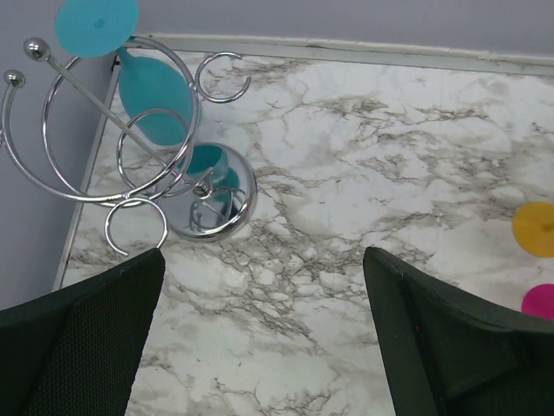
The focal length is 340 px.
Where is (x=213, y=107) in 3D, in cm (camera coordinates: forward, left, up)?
(53.7, 9.9, 15.7)

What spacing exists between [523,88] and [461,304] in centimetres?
55.8

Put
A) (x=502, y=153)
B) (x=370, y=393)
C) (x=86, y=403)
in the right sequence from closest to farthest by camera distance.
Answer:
(x=86, y=403) < (x=370, y=393) < (x=502, y=153)

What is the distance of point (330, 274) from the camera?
45.8 centimetres

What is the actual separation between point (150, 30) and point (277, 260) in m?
0.456

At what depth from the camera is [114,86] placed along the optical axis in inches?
22.87

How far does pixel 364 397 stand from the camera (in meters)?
0.417

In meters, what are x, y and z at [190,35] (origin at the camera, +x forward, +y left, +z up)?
(0.586, 0.148, 0.295)

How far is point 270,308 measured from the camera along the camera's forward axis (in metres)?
0.454

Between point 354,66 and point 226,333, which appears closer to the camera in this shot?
point 226,333

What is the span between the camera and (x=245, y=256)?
0.474 meters

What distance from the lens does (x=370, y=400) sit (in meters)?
0.415

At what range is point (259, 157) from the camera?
0.509 metres

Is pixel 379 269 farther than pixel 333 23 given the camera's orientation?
No

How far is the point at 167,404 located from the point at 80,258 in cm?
23.9

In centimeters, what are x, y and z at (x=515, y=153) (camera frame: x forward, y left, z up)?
(47.3, -33.5, 7.6)

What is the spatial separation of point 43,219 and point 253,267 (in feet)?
1.040

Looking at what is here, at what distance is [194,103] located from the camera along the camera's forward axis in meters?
0.275

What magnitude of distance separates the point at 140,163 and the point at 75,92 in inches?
6.12

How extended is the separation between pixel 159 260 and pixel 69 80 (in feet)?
0.564

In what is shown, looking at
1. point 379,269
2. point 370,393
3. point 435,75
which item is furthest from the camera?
point 435,75

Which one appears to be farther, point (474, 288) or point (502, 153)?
point (502, 153)

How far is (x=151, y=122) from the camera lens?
0.394 meters
